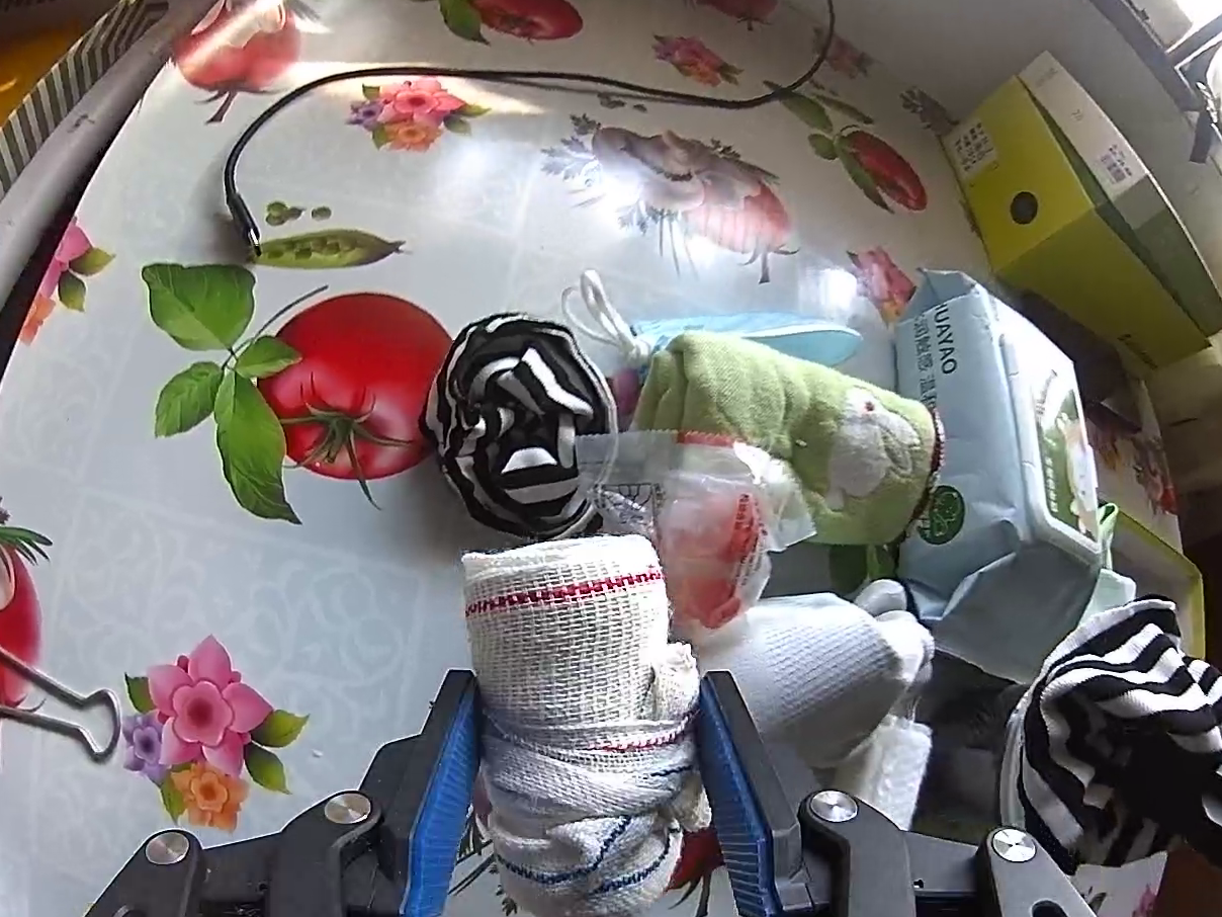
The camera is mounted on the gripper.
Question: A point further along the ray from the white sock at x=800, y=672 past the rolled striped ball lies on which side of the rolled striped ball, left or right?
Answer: left

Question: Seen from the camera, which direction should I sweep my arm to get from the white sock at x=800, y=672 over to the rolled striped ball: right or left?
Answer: left

